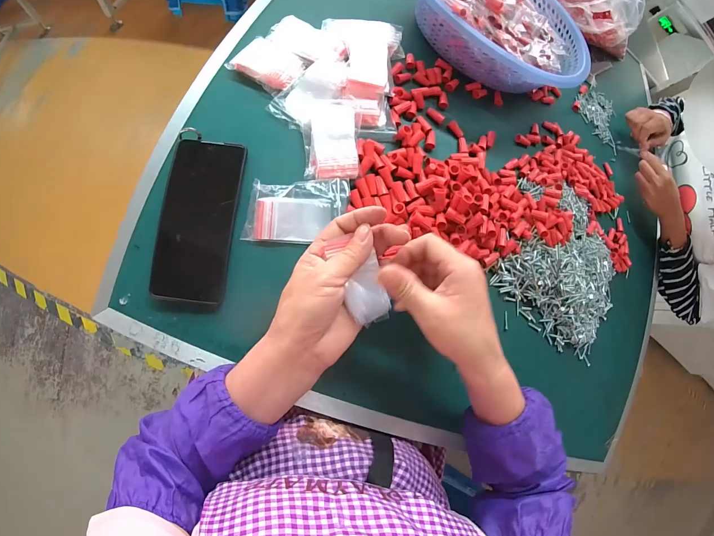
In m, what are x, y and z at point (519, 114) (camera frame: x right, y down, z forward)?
(0.236, -0.225, 0.423)

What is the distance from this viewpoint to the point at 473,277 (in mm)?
255

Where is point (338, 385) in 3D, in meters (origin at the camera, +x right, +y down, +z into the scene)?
(-0.018, 0.118, 0.333)

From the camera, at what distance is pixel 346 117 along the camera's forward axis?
0.345 m

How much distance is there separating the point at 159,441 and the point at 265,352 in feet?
0.438

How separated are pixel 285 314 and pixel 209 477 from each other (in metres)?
0.163

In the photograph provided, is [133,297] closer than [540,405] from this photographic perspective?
No

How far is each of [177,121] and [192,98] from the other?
32mm

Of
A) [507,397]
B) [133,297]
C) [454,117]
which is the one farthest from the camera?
[454,117]

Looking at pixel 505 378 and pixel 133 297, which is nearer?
pixel 505 378

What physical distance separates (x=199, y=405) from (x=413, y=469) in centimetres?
21.8

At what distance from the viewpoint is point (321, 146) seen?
13.28 inches

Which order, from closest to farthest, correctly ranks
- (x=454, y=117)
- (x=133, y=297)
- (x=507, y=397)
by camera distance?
(x=507, y=397) → (x=133, y=297) → (x=454, y=117)

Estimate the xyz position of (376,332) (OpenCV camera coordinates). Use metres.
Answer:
(0.019, 0.062, 0.330)

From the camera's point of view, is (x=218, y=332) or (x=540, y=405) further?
(x=218, y=332)

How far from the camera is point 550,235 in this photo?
14.50 inches

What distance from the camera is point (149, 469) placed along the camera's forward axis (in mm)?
212

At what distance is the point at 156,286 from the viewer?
28.8cm

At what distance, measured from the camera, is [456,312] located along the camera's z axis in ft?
0.808

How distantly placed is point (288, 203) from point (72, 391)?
47.74 inches

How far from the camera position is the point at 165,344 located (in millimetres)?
298

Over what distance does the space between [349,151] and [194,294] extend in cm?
20.8

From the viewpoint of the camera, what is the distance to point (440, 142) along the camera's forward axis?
38.4cm
